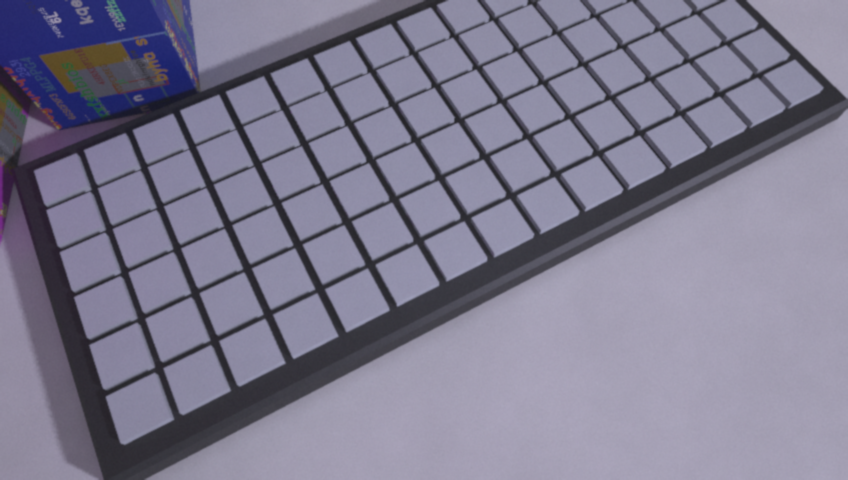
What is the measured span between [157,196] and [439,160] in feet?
0.345

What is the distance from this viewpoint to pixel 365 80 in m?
0.258

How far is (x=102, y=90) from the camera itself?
25.5cm

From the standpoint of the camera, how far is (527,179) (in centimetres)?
23.7

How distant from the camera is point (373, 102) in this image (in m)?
0.253

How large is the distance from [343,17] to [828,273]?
0.736 ft

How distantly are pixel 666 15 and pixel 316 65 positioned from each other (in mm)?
147

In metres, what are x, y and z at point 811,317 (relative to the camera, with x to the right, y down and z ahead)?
(0.138, 0.028, 0.230)

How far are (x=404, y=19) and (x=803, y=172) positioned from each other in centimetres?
17.2

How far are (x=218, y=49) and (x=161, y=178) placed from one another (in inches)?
3.10

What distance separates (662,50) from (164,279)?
0.210 meters

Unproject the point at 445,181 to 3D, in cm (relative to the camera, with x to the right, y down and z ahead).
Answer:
(0.8, -2.2, 24.0)

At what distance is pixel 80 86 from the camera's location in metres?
0.251

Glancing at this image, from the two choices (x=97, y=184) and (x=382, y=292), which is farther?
(x=97, y=184)

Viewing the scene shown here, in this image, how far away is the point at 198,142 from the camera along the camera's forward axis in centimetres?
24.8

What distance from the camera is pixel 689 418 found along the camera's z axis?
21.6cm

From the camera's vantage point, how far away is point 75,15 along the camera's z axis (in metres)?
0.222

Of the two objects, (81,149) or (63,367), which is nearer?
(63,367)

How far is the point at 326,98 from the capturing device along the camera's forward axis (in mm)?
254

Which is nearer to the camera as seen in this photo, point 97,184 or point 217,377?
point 217,377

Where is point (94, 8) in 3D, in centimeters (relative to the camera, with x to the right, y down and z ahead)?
(-11.3, -7.9, 22.2)
